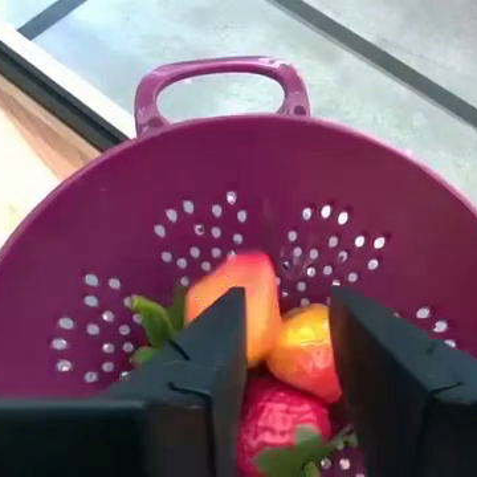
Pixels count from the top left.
If the purple colander at column 471, row 265 is the target, is a rightward correction in the camera view the wrong move?
no
If the items were listed from top to bottom as they appear in the image, would the red strawberry at column 278, row 418 come before the purple colander at column 471, row 265?
no
If motion from the purple colander at column 471, row 265's position to the red strawberry at column 278, row 418's position continued one more equal step, would it end up to the right or left of the red strawberry at column 278, row 418?
left
In a coordinate system for this image where y increases upward, would the purple colander at column 471, row 265 get a higher y value than the red strawberry at column 278, row 418?
yes
